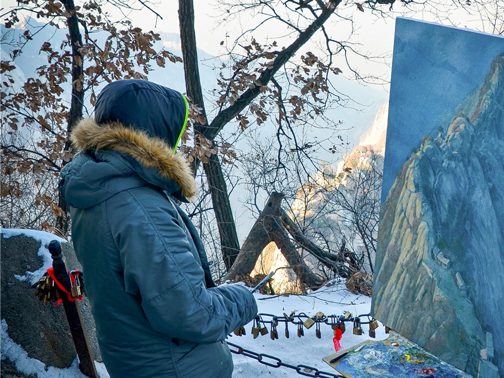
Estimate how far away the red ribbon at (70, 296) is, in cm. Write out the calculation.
Opposite edges: (47, 268), (82, 299)
Physical size ≈ 24.8 cm
Apparent size = √((82 - 47)² + (299 - 268)²) = 47 px
Focal length ≈ 550 px
Distance from the camera = focal length · physical size / apparent size = 550 · 24.8 / 47 = 290.2 cm
